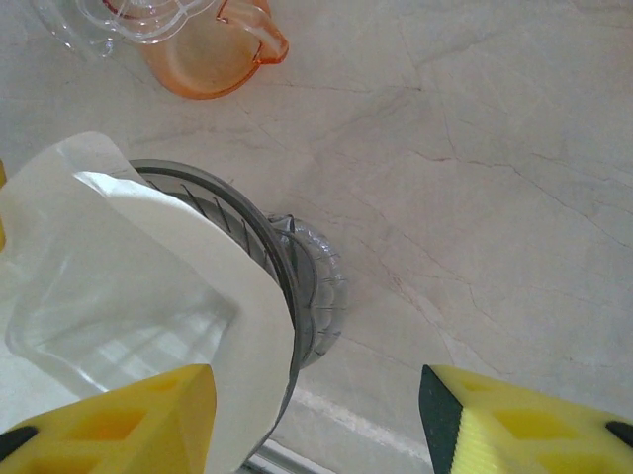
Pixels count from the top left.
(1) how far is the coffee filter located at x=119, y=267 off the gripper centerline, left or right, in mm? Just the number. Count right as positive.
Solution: -73
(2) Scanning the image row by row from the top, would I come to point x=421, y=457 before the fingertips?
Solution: no
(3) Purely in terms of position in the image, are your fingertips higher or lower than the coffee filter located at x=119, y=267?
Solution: lower
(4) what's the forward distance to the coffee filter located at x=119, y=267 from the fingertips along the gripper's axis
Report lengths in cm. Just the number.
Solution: 5.6
